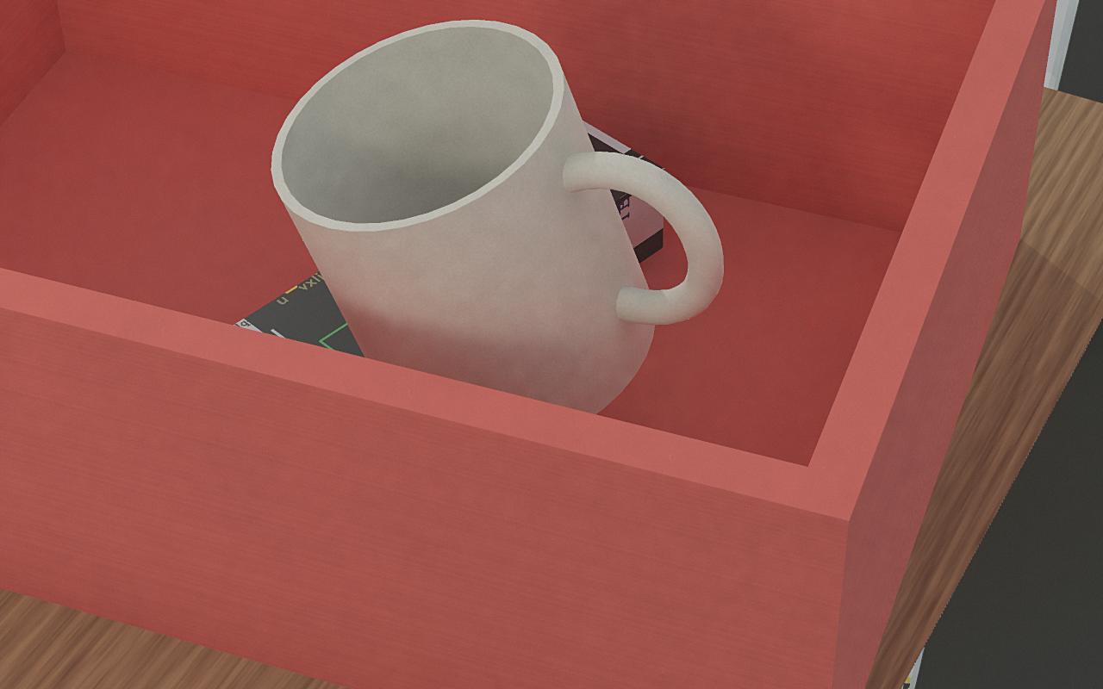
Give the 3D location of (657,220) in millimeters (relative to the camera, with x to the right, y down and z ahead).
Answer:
(36, -42, 801)

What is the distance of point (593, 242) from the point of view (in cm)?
65.5

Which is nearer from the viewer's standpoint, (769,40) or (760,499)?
(760,499)

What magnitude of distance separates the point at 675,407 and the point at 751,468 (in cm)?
18.3

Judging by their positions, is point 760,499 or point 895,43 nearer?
point 760,499

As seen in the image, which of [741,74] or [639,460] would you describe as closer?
[639,460]

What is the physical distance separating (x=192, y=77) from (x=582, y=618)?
351 mm

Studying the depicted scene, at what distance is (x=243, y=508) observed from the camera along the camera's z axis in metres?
0.640

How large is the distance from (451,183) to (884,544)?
0.575ft

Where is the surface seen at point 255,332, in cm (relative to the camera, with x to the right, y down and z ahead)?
(-7.7, -0.3, 61.1)

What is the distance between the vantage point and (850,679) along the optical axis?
63.7cm

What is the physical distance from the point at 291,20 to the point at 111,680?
0.277 meters

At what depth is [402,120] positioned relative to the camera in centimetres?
69.5

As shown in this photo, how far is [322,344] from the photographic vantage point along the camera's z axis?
727mm

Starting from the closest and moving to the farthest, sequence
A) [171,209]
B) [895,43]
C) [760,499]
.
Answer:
[760,499]
[895,43]
[171,209]

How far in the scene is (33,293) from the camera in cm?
62.4

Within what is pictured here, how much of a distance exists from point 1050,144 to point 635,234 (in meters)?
0.169

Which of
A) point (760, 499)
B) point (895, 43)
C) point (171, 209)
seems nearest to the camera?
point (760, 499)

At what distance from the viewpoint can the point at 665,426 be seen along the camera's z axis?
2.459 ft

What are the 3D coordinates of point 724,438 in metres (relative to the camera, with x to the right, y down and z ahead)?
(0.054, 0.030, 0.745)

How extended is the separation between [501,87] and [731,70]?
0.136m

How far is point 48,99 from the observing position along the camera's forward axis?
0.882 metres

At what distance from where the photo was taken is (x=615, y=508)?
1.923ft
